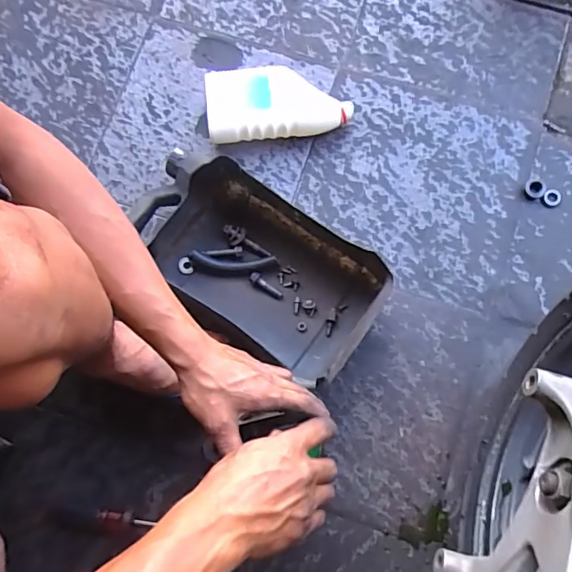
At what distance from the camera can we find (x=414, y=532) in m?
0.602

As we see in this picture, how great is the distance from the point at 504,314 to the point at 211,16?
1.989 feet

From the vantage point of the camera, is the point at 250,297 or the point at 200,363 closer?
the point at 200,363

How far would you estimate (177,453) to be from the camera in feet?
2.097

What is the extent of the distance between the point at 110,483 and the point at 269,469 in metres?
0.335

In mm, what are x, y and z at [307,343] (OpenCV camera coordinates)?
(28, 75, 653)

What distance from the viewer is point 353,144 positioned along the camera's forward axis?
0.714 metres

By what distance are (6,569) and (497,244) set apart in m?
0.742

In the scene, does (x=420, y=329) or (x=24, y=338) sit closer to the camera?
(x=24, y=338)

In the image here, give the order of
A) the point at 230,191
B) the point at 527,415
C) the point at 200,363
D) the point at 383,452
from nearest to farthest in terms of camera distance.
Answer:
the point at 200,363 < the point at 527,415 < the point at 383,452 < the point at 230,191

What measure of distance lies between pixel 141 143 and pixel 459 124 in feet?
1.479

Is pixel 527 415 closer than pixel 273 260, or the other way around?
pixel 527 415

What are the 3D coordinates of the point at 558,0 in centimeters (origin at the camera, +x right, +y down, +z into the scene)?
(40.4, -42.3, 76.6)

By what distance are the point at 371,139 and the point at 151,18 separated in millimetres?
382

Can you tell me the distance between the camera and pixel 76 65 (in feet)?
2.479

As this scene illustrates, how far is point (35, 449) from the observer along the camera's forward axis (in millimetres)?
637

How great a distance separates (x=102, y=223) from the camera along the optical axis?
41.7 cm

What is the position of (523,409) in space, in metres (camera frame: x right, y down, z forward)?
(0.265, 0.139, 0.559)

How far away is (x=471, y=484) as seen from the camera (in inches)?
22.64

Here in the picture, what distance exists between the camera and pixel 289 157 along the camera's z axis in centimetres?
71.3

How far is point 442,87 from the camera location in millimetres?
724

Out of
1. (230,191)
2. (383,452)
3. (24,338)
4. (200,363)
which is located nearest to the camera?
(24,338)

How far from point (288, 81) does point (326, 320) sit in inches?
12.95
